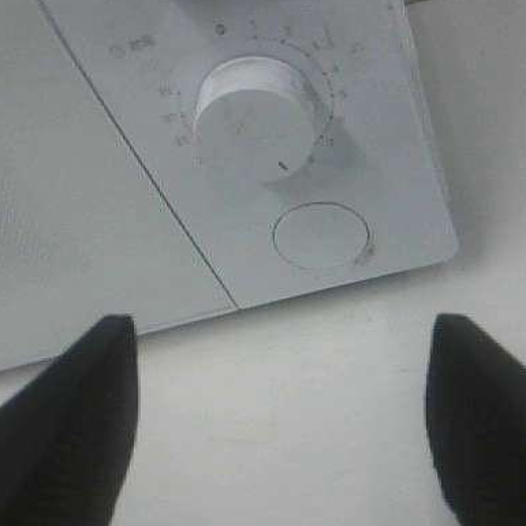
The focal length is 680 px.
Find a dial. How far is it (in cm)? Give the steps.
Pixel: (256, 133)
Edge pixels: (246, 178), (268, 57)
Size in pixels = sqrt((268 - 246)**2 + (178 - 57)**2) = 123 px
Actual size ~ 3.9 cm
Distance = focal length * actual size / size in pixels = 680 * 3.9 / 123 = 21.6 cm
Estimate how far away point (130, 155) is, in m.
0.236
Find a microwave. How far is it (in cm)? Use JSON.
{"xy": [131, 99], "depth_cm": 22.1}
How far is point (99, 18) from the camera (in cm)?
20.3
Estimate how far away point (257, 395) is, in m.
0.270
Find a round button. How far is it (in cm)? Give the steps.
Pixel: (320, 235)
Edge pixels: (273, 235), (369, 235)
Size in pixels = 369 - 273 = 96 px
Actual size ~ 3.6 cm
Distance = focal length * actual size / size in pixels = 680 * 3.6 / 96 = 25.5 cm
